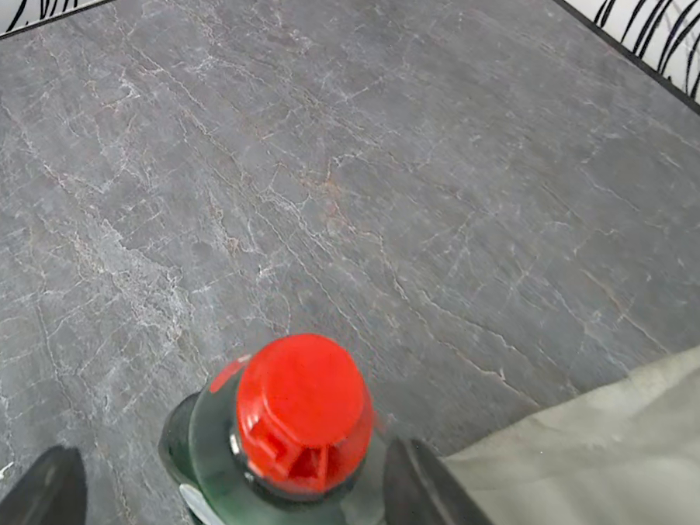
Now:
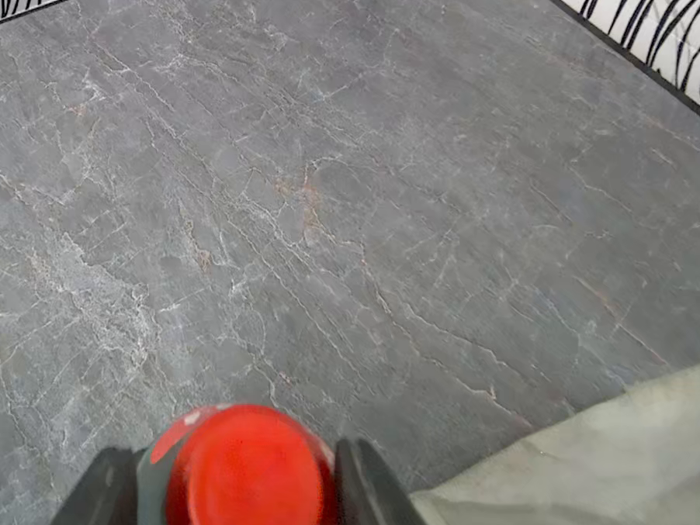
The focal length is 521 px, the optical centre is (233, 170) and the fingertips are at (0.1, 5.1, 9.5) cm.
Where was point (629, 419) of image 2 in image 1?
[629, 399]
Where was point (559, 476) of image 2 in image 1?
[562, 445]
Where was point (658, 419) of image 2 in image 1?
[655, 396]
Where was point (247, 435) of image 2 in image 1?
[305, 350]
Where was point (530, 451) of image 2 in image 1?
[536, 426]
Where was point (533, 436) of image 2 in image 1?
[539, 414]
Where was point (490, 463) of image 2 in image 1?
[498, 437]
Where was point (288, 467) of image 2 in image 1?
[338, 372]
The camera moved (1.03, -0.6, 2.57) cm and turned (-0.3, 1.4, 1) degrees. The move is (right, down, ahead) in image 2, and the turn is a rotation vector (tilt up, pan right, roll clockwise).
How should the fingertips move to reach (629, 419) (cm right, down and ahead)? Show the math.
Match in image 1: (629, 399)
Lens distortion: small
Corrected for the turn = (629, 399) rotated by (0.3, -1.4, -1) degrees = (612, 385)
Shift in y = 385 − 419 = -34 px
Pixels from centre = 385 − 170 = 215 px
Depth = (focal length × move down − pixels from centre × move ahead) ÷ shift = (521 × (-0.6) − 215 × 2.57) ÷ (-34) = (-312.6 − 552.55) ÷ (-34) = -865.15 ÷ (-34) = 25.4 cm
Right of the camera ≈ 19.4 cm
Down from the camera ≈ 11.4 cm
Offset = (right, down, depth) − fingertips = (19.4, 11.4, 25.4) − (0.1, 5.1, 9.5) = (19.3, 6.3, 15.9) cm
Between the fingers? no
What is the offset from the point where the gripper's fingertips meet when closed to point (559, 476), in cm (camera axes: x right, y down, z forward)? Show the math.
Match in image 1: (562, 445)
Lens distortion: small
Corrected for the turn = (562, 445) rotated by (0.3, -1.4, -1) degrees = (548, 432)
Shift in y = 432 − 476 = -44 px
Pixels from centre = 432 − 170 = 262 px
Depth = (focal length × move down − pixels from centre × move ahead) ÷ shift = (521 × (-0.6) − 262 × 2.57) ÷ (-44) = (-312.6 − 673.34) ÷ (-44) = -985.94 ÷ (-44) = 22.4 cm
Right of the camera ≈ 14.1 cm
Down from the camera ≈ 12.3 cm
Offset = (right, down, depth) − fingertips = (14.1, 12.3, 22.4) − (0.1, 5.1, 9.5) = (14.0, 7.2, 12.9) cm
Between the fingers? no
